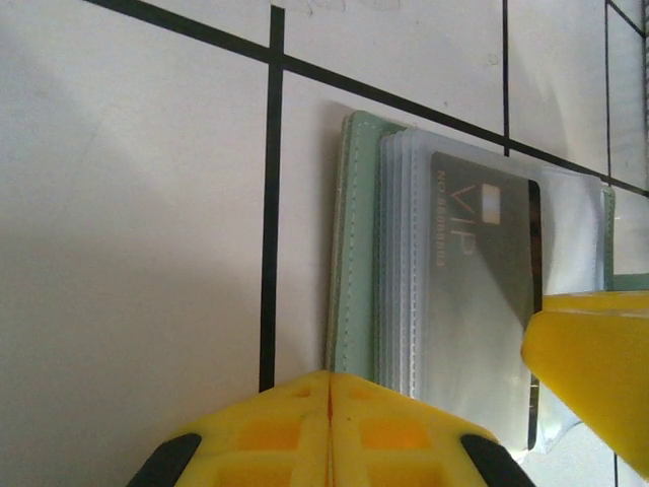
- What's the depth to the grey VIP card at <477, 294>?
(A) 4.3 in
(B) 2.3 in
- (A)
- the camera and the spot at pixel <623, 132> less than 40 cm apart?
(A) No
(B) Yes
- (B)
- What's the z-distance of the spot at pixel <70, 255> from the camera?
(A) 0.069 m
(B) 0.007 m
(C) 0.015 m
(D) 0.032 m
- (A)
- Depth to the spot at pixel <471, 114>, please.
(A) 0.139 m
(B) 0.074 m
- (A)
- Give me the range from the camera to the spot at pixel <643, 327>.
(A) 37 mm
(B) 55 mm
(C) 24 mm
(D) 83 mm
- (D)
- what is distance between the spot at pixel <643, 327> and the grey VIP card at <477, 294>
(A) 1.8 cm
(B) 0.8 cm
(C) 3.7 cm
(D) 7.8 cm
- (C)
